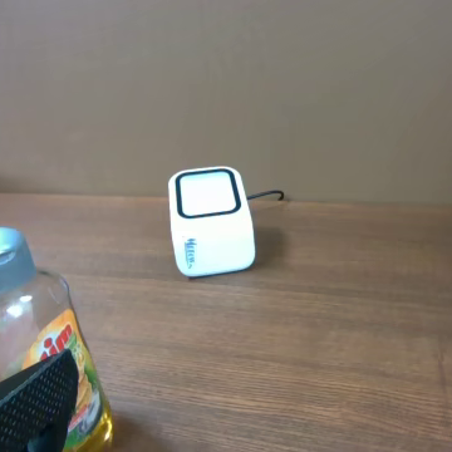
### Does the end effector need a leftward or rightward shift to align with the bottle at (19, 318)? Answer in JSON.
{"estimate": "left"}

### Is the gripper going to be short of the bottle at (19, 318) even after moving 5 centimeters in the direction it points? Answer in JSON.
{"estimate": true}

